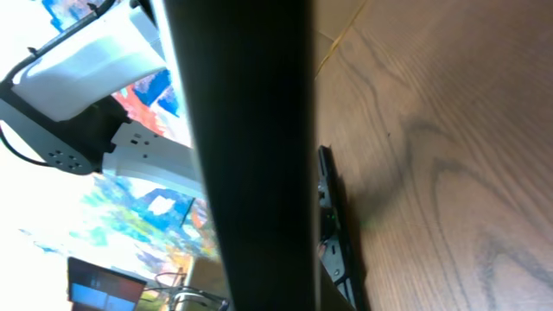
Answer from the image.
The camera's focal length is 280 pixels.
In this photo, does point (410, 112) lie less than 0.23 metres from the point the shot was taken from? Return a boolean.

false

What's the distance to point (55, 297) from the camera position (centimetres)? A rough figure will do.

~192 centimetres

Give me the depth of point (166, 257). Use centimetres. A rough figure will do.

~159 centimetres

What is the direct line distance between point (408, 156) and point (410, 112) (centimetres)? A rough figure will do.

~7 centimetres

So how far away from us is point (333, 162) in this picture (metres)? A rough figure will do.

~0.57 metres

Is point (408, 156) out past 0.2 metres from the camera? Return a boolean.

true

